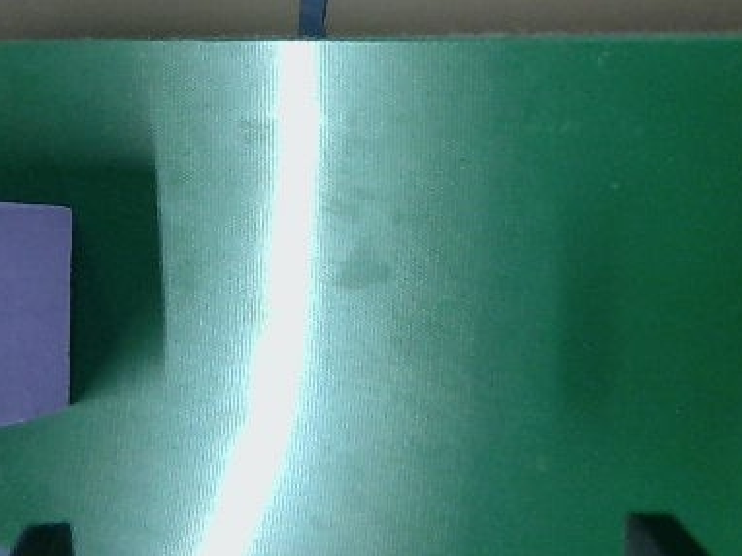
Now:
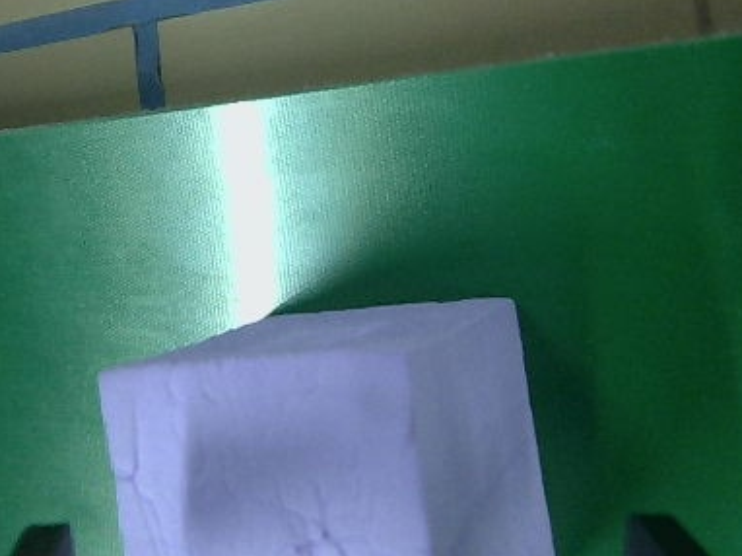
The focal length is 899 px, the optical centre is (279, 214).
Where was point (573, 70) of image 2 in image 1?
out of view
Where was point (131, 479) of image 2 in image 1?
moved
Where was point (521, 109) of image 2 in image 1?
out of view
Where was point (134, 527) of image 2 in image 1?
moved
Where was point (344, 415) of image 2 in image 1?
moved
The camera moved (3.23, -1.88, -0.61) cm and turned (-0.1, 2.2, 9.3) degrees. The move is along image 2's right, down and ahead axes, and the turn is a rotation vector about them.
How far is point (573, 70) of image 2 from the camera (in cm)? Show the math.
Same point in image 1: out of view, so can't triangulate
Depth by eye ≈ 17.1 cm
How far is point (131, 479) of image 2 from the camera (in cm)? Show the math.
Same point in image 1: it moved, so can't triangulate
Depth by eye ≈ 15.3 cm
